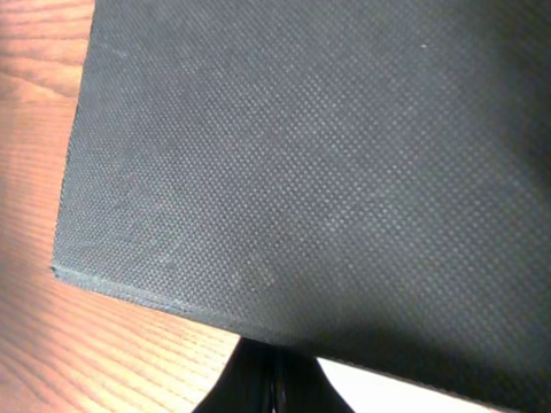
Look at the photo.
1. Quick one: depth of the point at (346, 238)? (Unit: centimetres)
I'd say 6.6 cm.
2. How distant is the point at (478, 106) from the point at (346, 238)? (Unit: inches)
Around 1.2 in.
